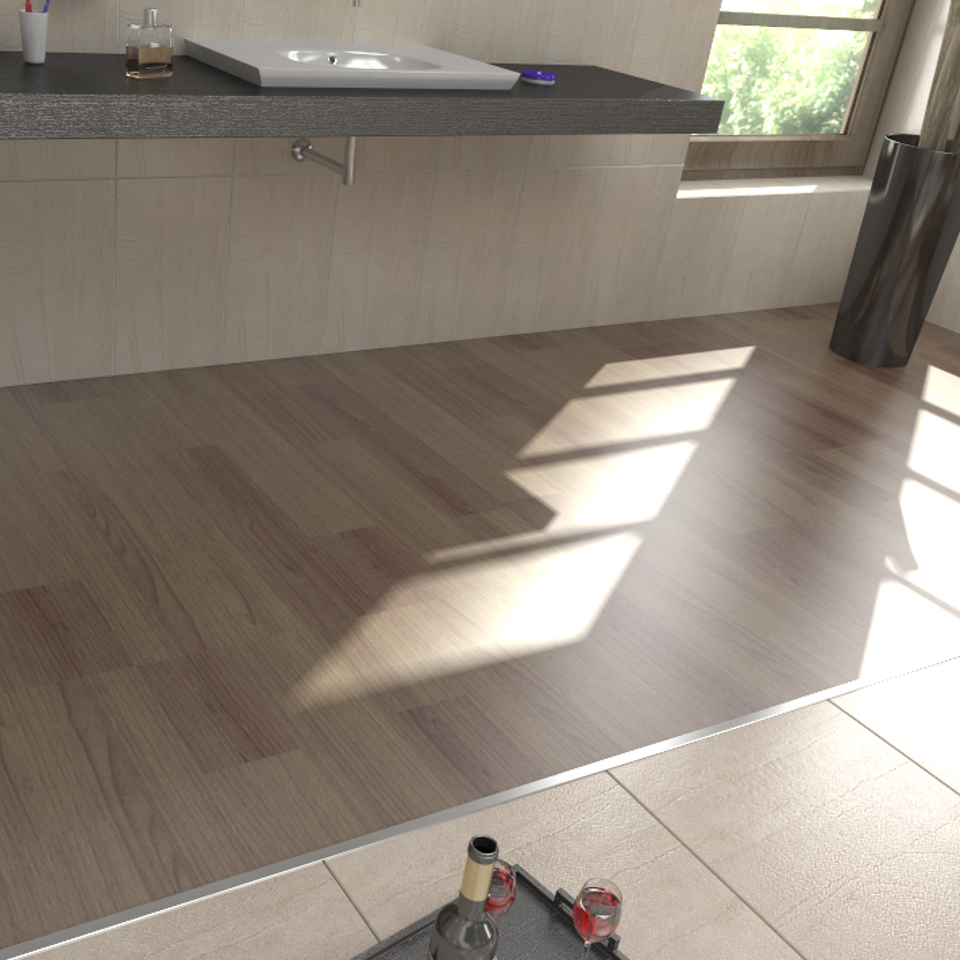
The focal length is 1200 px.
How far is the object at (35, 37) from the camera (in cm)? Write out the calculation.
Opposite edges: (33, 11), (30, 63)
Actual span ~ 10.7 cm
Span in the image = sqrt((33 - 30)**2 + (63 - 11)**2) = 52 px
Distance from the camera = focal length * actual span / span in the image = 1200 * 10.7 / 52 = 246.9 cm
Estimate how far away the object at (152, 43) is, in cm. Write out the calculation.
Opposite edges: (149, 8), (149, 78)
Actual span ~ 14.3 cm
Span in the image = 78 - 8 = 70 px
Distance from the camera = focal length * actual span / span in the image = 1200 * 14.3 / 70 = 245.1 cm
